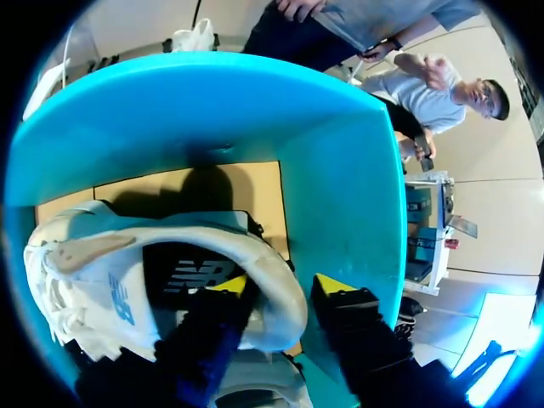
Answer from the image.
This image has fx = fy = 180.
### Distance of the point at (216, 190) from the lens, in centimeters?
I'd say 16.6 centimeters.

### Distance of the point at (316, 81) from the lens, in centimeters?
I'd say 5.7 centimeters.

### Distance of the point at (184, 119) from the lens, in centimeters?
I'd say 6.7 centimeters.

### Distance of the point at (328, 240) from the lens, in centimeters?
I'd say 14.1 centimeters.

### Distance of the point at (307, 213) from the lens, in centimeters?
I'd say 16.2 centimeters.

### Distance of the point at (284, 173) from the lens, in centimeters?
I'd say 18.8 centimeters.

